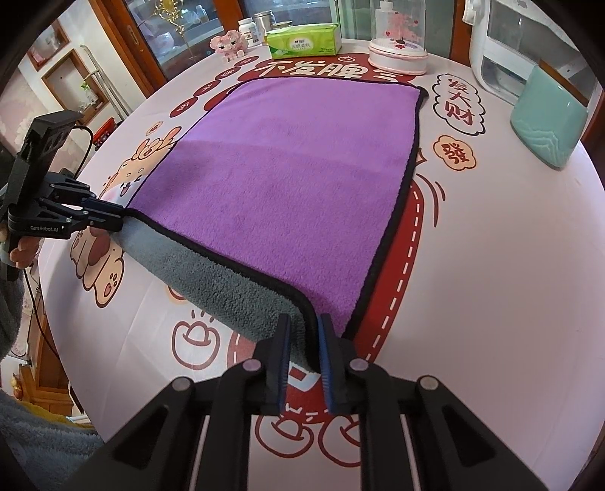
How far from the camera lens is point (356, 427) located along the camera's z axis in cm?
11.5

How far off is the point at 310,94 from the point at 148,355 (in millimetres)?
340

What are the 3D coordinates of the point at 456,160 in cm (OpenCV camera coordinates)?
(15.3, -9.9, 17.7)

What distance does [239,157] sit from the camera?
0.701ft

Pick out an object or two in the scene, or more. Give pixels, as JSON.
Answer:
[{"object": "teal pouch", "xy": [548, 121]}, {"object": "white appliance", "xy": [518, 49]}, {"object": "green tissue pack", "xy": [302, 39]}, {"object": "pink round box", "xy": [398, 56]}, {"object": "pink toy", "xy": [228, 45]}]

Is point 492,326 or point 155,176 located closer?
point 492,326

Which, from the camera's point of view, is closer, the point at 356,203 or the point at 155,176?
the point at 356,203

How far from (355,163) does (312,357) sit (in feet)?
0.52

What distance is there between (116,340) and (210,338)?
0.398 ft

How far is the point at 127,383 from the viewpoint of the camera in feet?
0.48

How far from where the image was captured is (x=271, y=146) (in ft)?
0.69

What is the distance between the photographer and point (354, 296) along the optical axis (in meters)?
0.14

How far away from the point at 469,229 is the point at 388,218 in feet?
0.24

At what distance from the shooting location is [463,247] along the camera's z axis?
0.481 feet

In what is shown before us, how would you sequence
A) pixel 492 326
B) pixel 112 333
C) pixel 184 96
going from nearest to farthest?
pixel 492 326 < pixel 112 333 < pixel 184 96

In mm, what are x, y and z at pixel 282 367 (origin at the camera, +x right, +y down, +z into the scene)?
(-8, 39, 77)

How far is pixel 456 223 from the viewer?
0.507 ft

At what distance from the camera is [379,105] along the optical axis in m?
0.21
